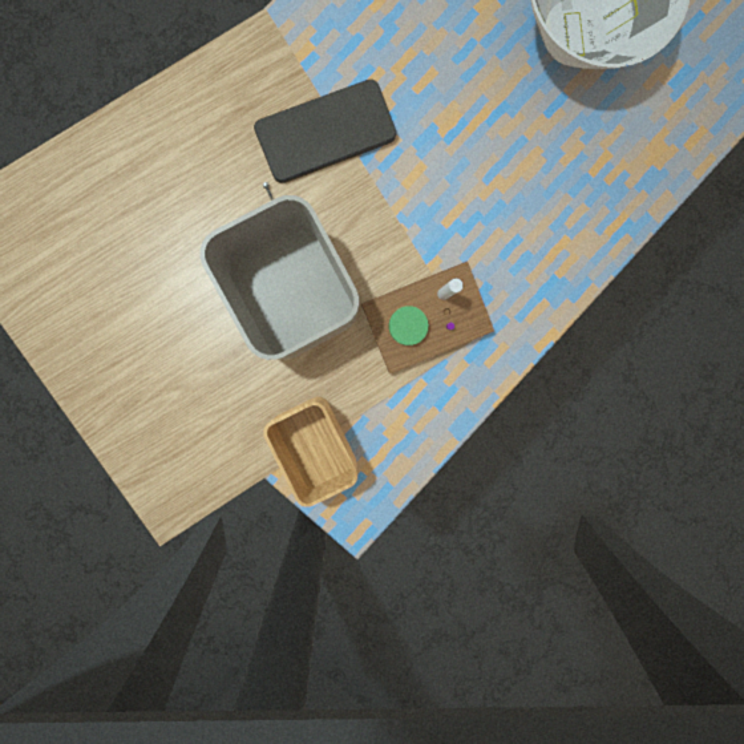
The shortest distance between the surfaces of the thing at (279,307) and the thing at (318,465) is 0.05 m.
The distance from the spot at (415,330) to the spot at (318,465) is 0.19 m.
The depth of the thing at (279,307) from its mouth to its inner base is 0.08 m.
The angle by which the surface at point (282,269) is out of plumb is 90 deg.
